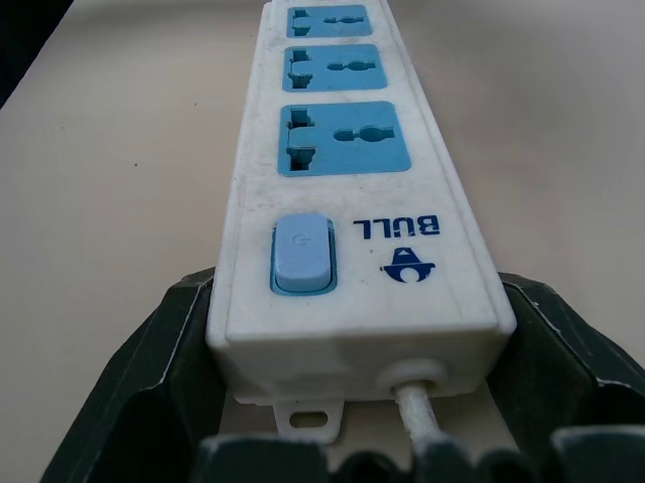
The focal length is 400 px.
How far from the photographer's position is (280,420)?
8.5cm

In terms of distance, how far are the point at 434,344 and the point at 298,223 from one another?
0.03 metres

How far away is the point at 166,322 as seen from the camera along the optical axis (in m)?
0.07

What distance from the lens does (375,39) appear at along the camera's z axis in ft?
0.46

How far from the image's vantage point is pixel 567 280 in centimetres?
11.0

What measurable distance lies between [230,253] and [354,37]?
0.10m

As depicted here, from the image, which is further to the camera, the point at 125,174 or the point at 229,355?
the point at 125,174

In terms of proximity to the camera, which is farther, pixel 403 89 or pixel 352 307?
pixel 403 89

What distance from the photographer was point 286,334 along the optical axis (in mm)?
66

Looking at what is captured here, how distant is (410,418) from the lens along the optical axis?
7.3 cm

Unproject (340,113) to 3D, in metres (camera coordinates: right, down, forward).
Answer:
(0.006, -0.035, 0.108)

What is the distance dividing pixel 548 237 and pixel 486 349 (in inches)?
2.60

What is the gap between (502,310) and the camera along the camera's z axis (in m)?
0.07

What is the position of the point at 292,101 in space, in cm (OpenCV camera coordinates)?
(-0.7, -4.0, 11.4)

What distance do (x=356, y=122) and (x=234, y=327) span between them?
0.213 ft

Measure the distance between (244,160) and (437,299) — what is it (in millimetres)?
57

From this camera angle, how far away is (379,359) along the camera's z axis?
7.1 cm

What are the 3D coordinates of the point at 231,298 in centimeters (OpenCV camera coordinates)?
(-1.5, 1.0, 7.1)

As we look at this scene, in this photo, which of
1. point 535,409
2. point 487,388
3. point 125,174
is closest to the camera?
point 535,409

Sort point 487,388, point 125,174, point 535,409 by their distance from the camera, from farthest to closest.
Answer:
point 125,174 → point 487,388 → point 535,409

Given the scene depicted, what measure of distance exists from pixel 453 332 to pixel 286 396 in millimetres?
36

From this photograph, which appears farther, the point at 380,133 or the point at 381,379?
the point at 380,133

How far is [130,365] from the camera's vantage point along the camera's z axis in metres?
0.06
